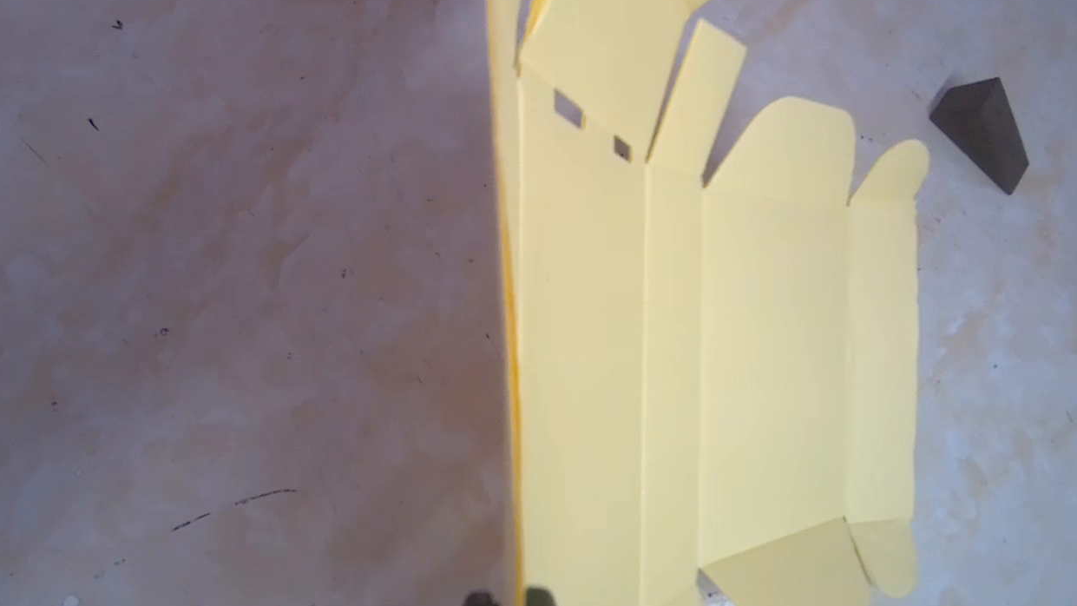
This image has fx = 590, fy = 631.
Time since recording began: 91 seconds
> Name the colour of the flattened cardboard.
The flattened cardboard is pale yellow.
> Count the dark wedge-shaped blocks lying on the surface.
There is one dark wedge-shaped block.
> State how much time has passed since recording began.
91 seconds have passed since recording began.
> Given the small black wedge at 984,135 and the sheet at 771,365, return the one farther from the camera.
the small black wedge
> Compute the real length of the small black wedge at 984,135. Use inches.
2.5 in
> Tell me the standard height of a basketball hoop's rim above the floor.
10 feet (about 3.05 metres)
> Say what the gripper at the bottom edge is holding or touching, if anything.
The edge of the flattened carton
